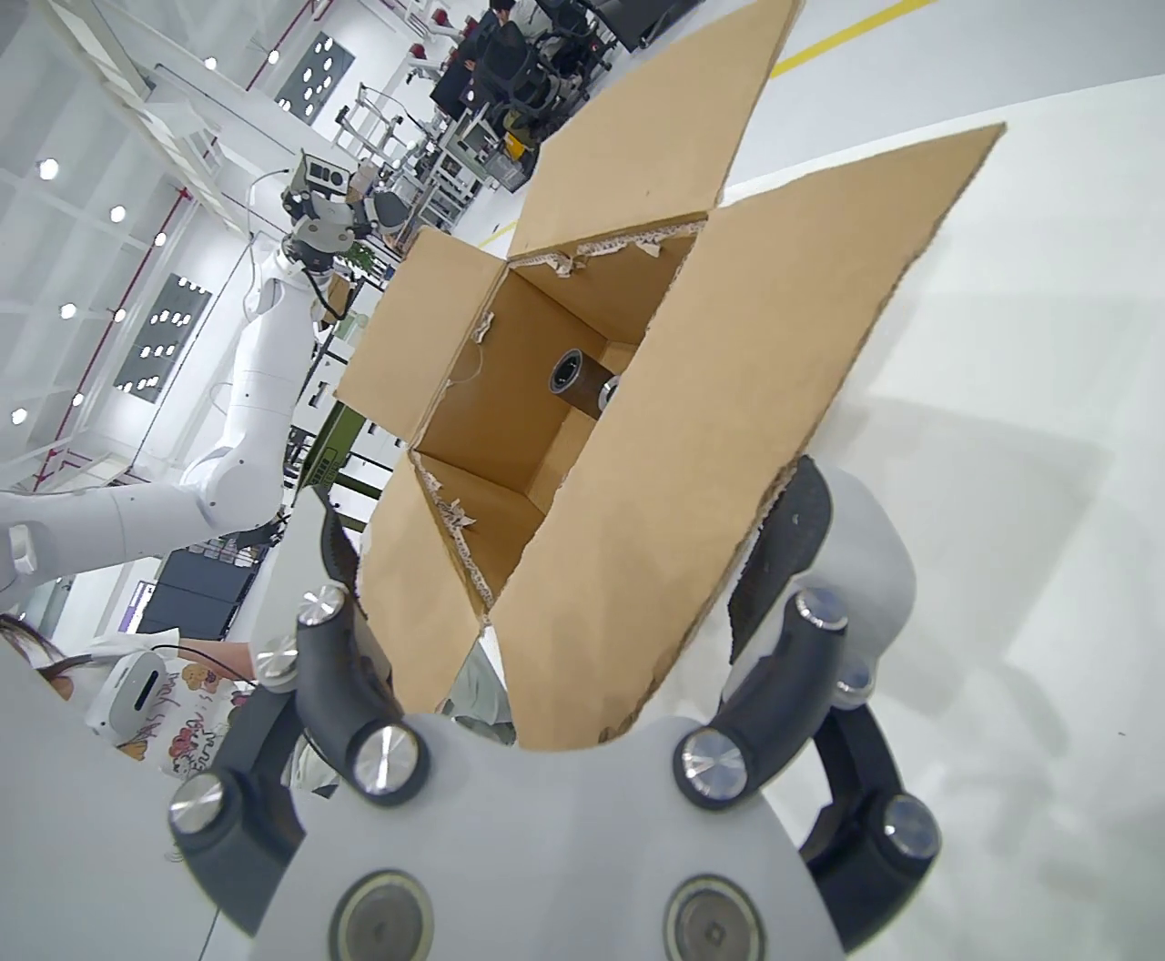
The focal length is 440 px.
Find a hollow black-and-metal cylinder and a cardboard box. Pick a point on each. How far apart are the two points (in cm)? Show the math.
Hollow black-and-metal cylinder: at (580, 379), depth ≈ 42.0 cm
Cardboard box: at (624, 265), depth ≈ 30.1 cm
Difference across the image ≈ 6.4 cm
Depth difference = 42.0 − 30.1 = 11.9 cm
Straight-line distance = √(difference across the image² + depth difference²) = √(6.4² + 11.9²) = 13.5 cm
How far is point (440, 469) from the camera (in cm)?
44.9
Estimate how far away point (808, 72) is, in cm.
153.3
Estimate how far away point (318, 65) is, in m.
4.99
